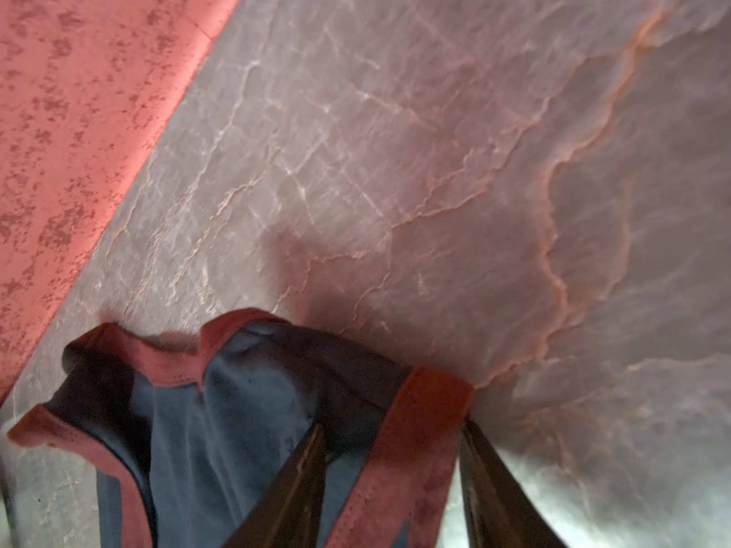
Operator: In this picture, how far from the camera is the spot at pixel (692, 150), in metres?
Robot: Roughly 0.065 metres
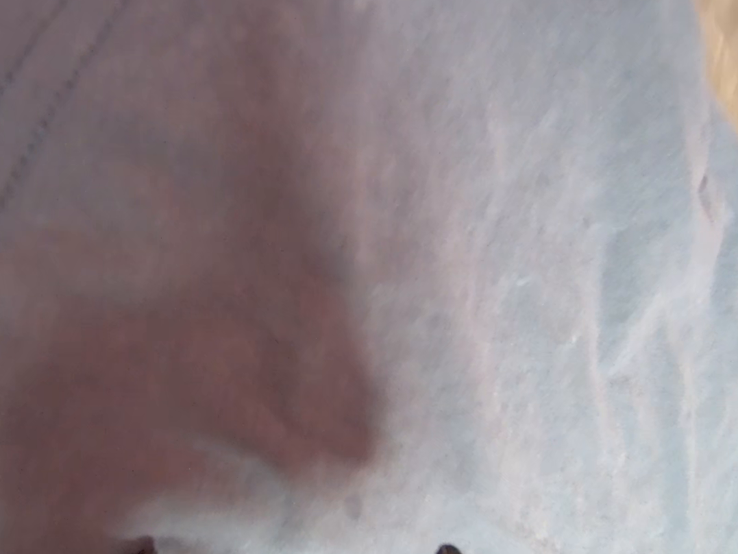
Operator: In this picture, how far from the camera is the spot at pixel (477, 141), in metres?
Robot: Roughly 0.119 metres
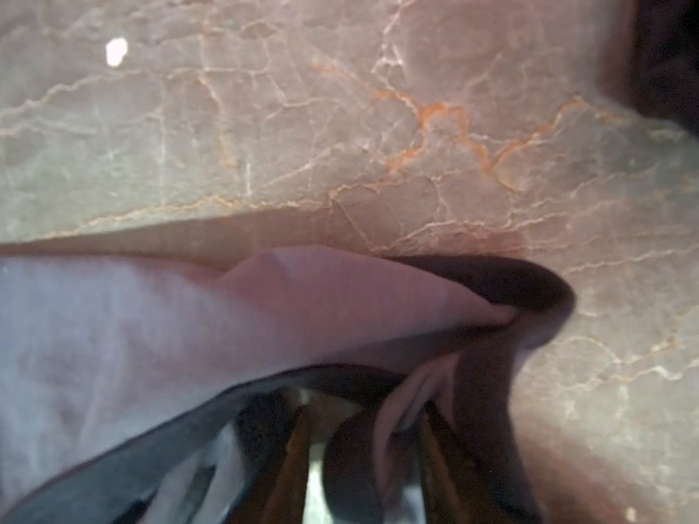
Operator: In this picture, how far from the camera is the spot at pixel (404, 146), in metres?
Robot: Roughly 0.093 metres
